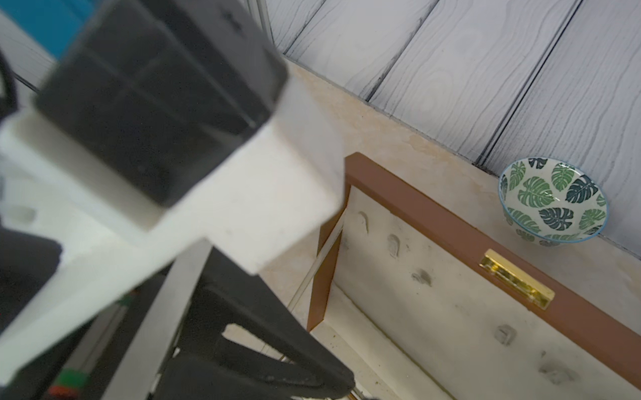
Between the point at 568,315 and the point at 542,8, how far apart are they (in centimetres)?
37.6

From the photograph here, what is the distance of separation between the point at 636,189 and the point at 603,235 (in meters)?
0.066

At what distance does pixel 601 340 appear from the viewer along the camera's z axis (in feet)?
0.414

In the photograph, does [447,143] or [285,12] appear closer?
[447,143]

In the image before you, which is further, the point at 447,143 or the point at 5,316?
the point at 447,143

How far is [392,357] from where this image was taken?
261mm

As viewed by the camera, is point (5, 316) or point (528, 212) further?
point (528, 212)

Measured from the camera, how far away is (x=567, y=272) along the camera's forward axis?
0.366 meters

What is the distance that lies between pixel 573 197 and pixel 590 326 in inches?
12.93

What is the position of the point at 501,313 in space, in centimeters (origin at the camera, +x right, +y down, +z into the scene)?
(9.1, 5.3, 15.9)

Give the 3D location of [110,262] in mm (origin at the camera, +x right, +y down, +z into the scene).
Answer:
(-42, 12, 72)

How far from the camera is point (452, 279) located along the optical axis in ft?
0.569

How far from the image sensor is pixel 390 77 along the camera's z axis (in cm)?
54.8

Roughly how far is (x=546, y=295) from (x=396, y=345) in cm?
13.8

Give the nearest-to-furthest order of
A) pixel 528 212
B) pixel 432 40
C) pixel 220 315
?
pixel 220 315, pixel 528 212, pixel 432 40

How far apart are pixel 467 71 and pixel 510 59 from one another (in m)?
0.057

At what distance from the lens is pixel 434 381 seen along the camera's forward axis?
23.7cm

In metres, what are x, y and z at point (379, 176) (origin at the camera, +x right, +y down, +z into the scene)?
(0.036, -0.012, 0.198)

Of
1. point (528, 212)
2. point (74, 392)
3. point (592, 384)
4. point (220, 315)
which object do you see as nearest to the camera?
point (74, 392)

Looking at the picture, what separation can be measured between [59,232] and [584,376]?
200 millimetres

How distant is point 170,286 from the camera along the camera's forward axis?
10.7 cm

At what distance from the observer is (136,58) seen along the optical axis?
50 mm

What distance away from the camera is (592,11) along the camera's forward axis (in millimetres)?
339
